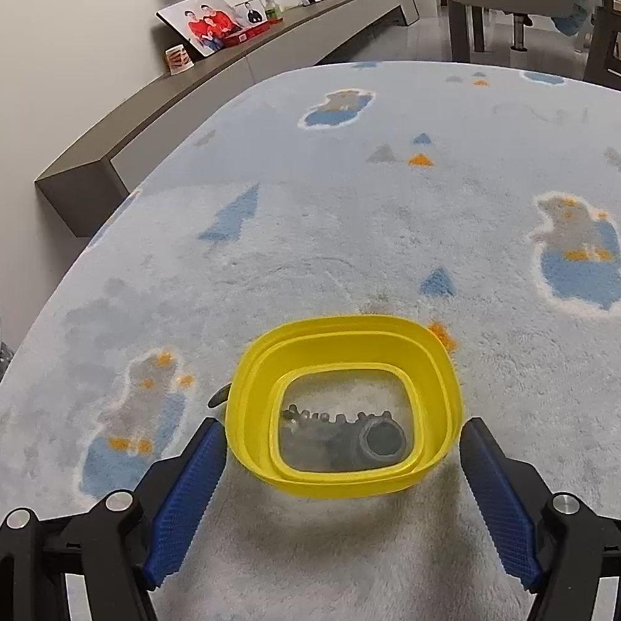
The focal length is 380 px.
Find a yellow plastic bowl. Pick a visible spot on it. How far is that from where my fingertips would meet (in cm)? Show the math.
Where the fingertips would meet: at (346, 440), depth ≈ 12.9 cm
Yellow plastic bowl: at (401, 347), depth ≈ 13.9 cm
Forward = object depth - fingertip depth = 13.9 - 12.9 = 1.0 cm
Right of the fingertips ≈ 2.0 cm
Down from the fingertips ≈ -3.2 cm
Straight-line distance = √(forward² + right² + down²) = √(1.0² + 2.0² + (-3.2)²) = 3.9 cm
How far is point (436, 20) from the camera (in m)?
2.278
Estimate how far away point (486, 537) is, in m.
0.107
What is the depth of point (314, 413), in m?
0.140
